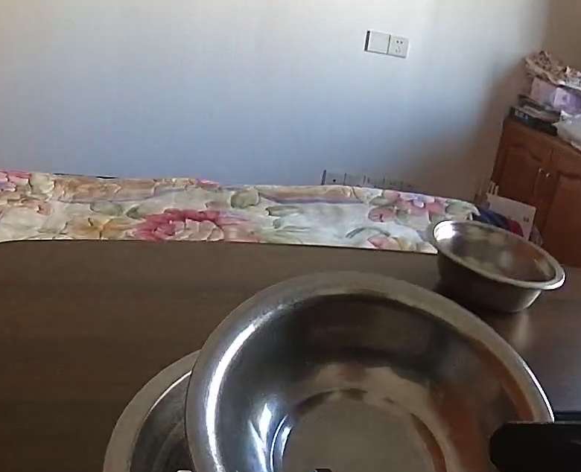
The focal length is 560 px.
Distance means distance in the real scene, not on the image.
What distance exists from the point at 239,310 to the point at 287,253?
0.31 meters

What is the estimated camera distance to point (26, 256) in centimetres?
44.7

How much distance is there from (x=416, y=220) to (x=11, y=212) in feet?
3.28

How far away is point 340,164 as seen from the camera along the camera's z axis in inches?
90.71

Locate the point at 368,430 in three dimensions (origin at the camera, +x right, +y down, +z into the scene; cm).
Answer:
(3.2, 7.6, 21.0)

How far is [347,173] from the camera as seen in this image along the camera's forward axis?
7.618 feet

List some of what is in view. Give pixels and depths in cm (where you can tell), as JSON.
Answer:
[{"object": "dark brown wooden worktop", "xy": [48, 345], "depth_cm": 33.5}, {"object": "small deep steel bowl", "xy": [497, 276]}, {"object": "floral quilt", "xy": [179, 211], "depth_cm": 130.0}, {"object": "shallow round stainless-steel dish", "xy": [372, 434], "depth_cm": 20.9}]

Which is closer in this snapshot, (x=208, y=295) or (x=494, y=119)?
(x=208, y=295)

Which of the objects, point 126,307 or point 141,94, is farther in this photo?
point 141,94

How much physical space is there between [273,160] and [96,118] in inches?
28.53

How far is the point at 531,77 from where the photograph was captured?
219.5 cm

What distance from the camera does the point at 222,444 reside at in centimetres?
15.8

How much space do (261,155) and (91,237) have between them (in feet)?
3.94

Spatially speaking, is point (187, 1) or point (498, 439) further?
point (187, 1)

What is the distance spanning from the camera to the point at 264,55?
6.837 ft

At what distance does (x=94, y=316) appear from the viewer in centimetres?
37.2

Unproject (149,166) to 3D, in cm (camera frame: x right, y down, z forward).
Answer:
(-55.4, -29.1, 216.8)

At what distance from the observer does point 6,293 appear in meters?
0.39
